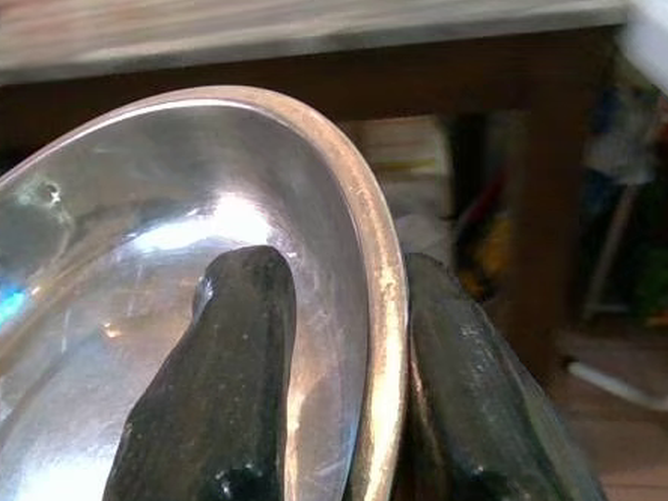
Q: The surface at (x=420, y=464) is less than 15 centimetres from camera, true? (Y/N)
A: Y.
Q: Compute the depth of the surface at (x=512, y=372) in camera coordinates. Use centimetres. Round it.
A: About 7 centimetres.
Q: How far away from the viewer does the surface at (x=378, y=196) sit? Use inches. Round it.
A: About 4 inches.
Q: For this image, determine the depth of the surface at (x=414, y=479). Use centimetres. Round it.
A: About 7 centimetres.
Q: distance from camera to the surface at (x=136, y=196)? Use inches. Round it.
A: About 7 inches.
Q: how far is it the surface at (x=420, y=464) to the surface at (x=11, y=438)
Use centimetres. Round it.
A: About 13 centimetres.
